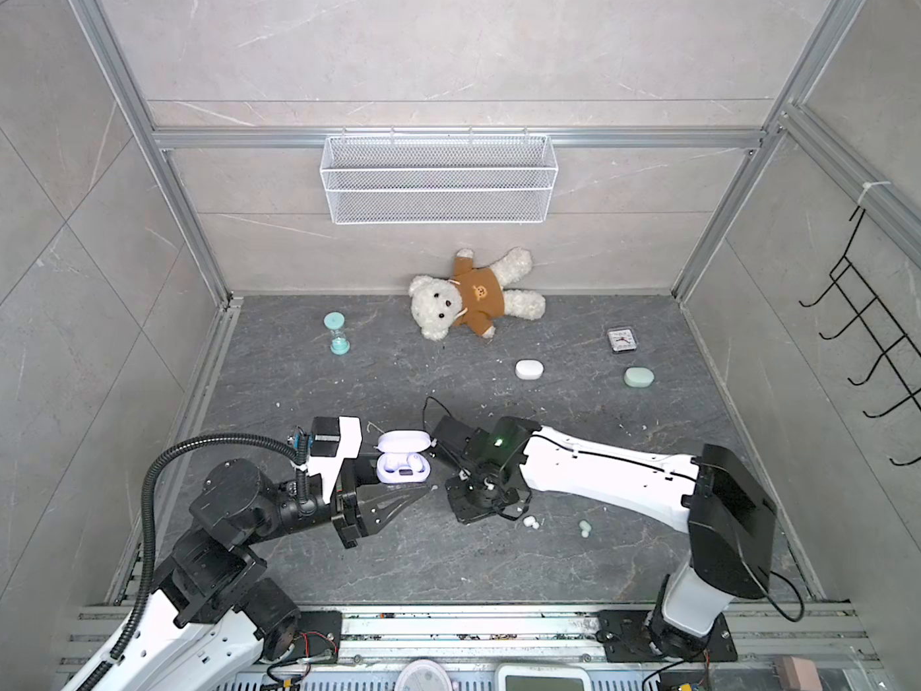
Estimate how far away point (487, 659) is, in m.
0.75
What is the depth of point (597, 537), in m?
0.85
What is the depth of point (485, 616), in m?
0.78
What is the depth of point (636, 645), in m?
0.74
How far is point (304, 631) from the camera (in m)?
0.75
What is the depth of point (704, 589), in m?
0.54
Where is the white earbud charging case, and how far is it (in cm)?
(526, 369), 106.4 cm
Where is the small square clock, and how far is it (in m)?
(621, 339), 1.111 m
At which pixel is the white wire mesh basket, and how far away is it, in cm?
(498, 181), 90.9 cm
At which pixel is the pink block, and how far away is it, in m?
(799, 674), 0.699 m
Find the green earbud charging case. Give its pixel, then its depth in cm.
(636, 376), 105.6 cm
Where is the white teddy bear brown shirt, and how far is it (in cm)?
(474, 297), 112.6 cm
